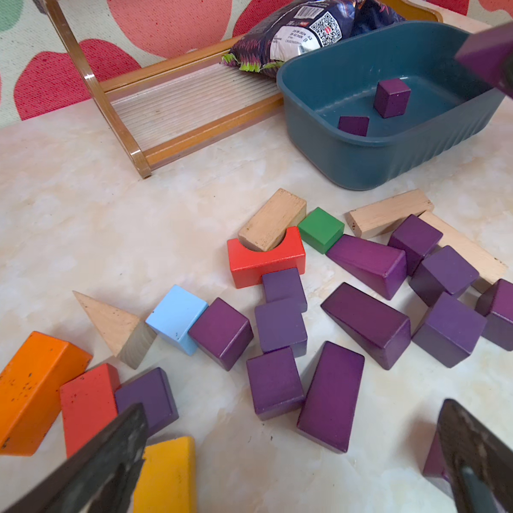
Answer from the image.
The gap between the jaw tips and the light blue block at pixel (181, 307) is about 4.9 inches.
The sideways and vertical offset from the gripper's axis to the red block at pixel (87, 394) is 4.9 inches to the left and 2.6 inches down.
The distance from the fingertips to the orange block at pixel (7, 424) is 6.8 inches.
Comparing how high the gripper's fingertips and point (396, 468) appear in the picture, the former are higher.
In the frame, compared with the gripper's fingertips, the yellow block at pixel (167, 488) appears lower.
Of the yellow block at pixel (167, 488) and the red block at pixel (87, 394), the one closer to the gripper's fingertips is the yellow block.
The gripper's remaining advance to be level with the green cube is 6.6 inches.
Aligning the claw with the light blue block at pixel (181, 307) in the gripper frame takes 2.9 inches to the left and 1.2 inches down.
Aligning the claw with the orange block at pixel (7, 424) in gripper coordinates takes 6.1 inches to the left and 2.5 inches down.
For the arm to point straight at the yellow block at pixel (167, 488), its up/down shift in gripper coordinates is 3.4 inches down.
